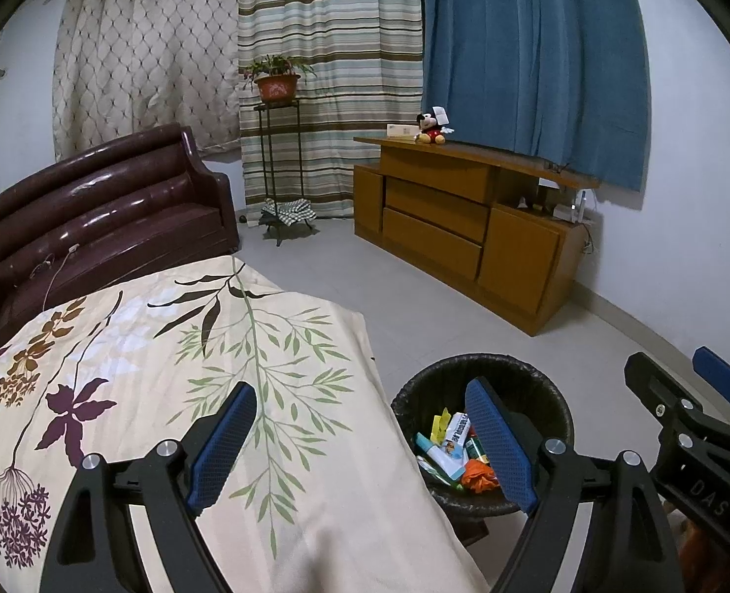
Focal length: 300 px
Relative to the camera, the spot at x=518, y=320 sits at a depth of 1.221 m.
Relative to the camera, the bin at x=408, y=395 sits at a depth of 0.391 m.
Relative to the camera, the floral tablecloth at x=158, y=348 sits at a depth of 0.283 m.
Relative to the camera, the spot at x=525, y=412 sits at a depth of 0.395 m.
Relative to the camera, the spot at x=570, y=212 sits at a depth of 0.953 m.
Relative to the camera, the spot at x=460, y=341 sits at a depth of 1.177 m.
